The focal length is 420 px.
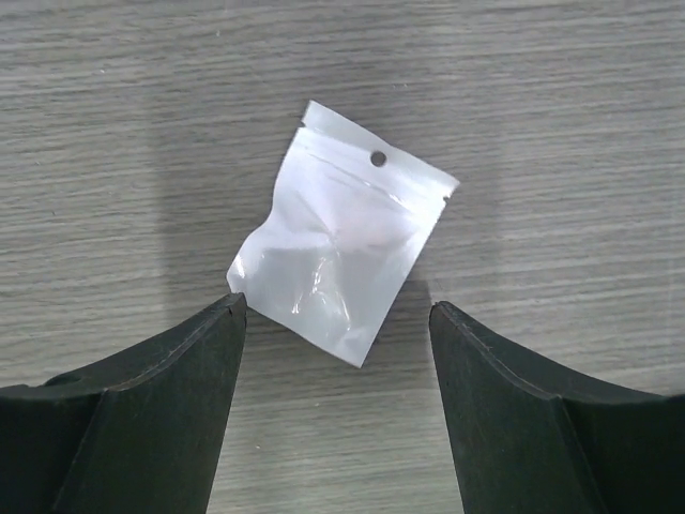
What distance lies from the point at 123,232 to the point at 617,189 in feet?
0.59

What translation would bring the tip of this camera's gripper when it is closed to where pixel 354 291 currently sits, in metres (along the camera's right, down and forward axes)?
(0.007, -0.005, 0.001)

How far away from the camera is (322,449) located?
160 millimetres

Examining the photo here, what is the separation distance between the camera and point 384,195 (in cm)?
14.7

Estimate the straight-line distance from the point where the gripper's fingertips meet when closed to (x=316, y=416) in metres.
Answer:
0.04

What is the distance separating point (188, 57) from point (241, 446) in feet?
0.46

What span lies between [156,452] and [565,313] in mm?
146

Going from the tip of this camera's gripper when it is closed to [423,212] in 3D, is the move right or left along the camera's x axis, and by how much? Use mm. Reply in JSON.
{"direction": "right", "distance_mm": 31}

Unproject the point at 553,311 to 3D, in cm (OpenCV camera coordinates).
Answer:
(8.0, 2.1, 15.9)

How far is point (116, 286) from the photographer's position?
14.8 centimetres

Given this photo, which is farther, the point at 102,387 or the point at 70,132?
the point at 70,132

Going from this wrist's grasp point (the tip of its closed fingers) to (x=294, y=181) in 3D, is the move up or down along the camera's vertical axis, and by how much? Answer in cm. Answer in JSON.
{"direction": "up", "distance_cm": 4.4}

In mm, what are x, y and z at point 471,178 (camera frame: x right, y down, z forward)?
(46, -28, 152)

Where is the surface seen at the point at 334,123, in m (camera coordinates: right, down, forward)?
(-0.003, -0.046, 0.146)

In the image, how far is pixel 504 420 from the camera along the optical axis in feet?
0.27

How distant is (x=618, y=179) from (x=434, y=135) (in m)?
0.07

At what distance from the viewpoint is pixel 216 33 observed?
141 millimetres

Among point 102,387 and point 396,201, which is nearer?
point 102,387

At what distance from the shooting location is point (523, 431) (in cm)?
7.3

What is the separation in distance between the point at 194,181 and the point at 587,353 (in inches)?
6.35

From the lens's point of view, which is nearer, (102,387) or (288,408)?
(102,387)

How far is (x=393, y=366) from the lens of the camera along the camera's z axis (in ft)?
0.52

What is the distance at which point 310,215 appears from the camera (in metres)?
0.15

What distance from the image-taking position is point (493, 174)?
0.499ft

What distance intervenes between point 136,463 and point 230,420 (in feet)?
0.28
